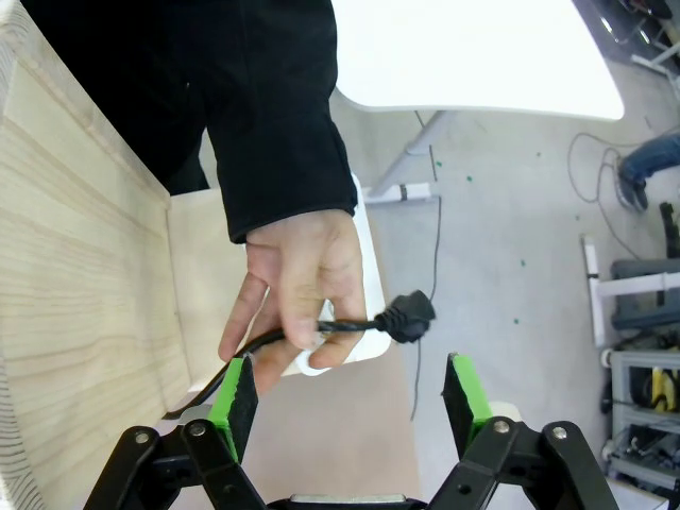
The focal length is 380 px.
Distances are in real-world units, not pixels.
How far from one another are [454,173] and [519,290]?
54.6cm

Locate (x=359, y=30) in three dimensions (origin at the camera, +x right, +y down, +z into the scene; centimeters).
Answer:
(2.8, -34.4, 49.8)

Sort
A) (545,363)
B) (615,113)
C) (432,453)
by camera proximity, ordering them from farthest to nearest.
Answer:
1. (545,363)
2. (432,453)
3. (615,113)

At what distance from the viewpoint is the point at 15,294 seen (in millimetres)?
107

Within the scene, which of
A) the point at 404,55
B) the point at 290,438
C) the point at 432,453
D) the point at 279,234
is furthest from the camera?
the point at 432,453

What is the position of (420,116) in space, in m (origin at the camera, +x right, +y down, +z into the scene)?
(0.331, -0.614, 1.507)

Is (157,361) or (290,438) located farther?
(290,438)

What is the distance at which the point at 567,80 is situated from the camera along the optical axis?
0.56 m

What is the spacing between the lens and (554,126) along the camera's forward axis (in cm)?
163.5

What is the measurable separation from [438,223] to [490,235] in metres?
0.24

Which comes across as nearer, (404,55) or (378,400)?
(378,400)

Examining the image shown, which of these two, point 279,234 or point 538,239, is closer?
point 279,234

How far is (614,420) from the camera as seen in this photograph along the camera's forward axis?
137.9cm

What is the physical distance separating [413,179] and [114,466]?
1.46 m

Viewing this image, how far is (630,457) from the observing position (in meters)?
1.28

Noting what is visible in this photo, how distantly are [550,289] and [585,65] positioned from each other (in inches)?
44.38

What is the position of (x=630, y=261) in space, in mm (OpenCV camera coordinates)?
(1417, -10, 1513)

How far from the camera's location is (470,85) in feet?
1.70

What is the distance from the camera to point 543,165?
1580 mm

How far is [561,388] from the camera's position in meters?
1.45

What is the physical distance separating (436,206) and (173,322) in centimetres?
126.1

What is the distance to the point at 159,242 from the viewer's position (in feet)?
1.07

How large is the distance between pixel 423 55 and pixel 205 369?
1.673 ft
